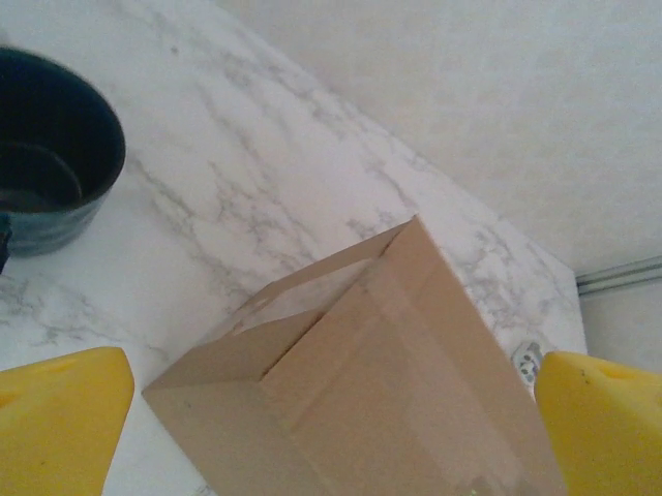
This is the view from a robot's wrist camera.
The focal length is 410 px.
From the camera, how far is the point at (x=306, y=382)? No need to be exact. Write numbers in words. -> One hundred fifty-one millimetres
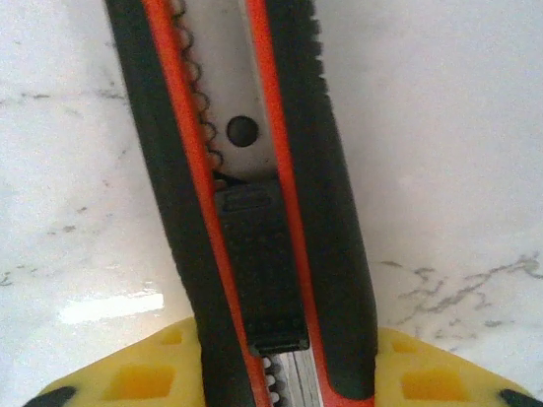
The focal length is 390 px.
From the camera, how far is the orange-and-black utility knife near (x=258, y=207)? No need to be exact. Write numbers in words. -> Sixty-eight millimetres
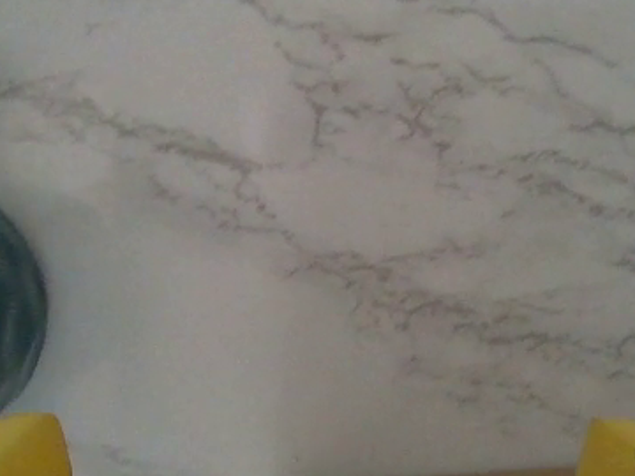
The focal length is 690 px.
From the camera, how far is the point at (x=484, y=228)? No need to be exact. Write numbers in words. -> Two hundred twenty-four millimetres
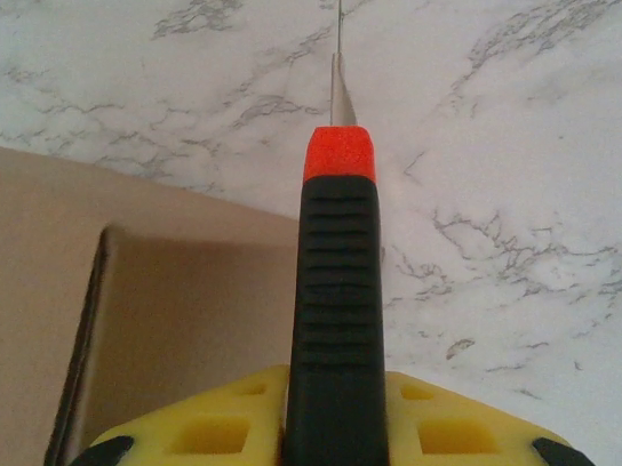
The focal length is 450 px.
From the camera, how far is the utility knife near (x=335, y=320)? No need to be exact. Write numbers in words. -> Sixty-nine millimetres
